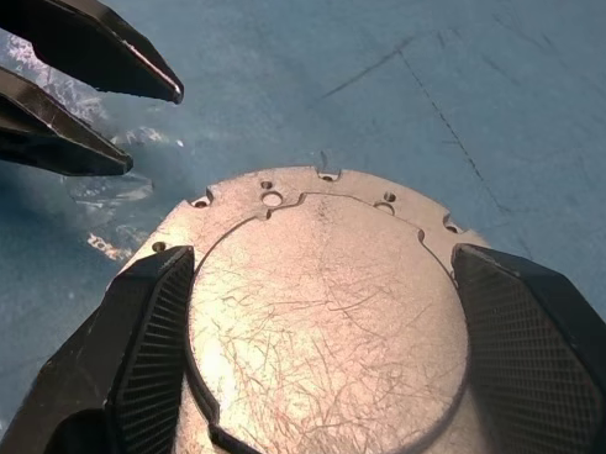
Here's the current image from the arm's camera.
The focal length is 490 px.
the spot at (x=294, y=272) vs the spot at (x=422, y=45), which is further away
spot at (x=422, y=45)

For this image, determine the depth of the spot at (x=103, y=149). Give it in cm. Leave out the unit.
12.6

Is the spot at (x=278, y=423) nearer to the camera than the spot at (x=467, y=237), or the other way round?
spot at (x=278, y=423)

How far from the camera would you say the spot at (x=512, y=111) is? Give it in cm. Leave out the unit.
21.0

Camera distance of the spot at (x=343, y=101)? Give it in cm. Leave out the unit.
19.8

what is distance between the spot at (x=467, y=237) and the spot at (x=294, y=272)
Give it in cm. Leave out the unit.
4.6

